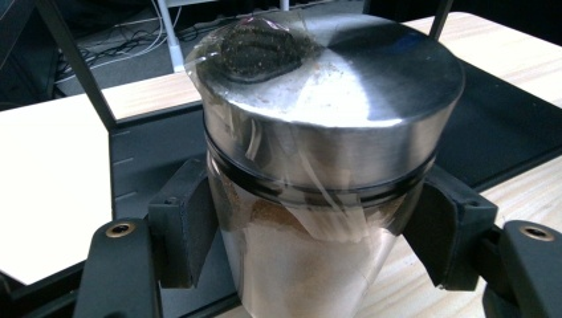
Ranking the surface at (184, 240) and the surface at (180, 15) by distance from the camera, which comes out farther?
It's the surface at (180, 15).
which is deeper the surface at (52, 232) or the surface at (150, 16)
I think the surface at (150, 16).
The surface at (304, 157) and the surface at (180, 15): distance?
approx 2718 mm
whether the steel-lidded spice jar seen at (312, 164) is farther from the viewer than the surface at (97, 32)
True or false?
false
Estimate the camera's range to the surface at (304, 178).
The surface at (304, 178) sits about 56 mm away.
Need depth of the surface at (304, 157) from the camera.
Estimated at 53 mm.
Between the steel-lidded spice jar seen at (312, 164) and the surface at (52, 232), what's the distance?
~218 mm
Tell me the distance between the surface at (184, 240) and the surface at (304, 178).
About 36 mm, straight-line.
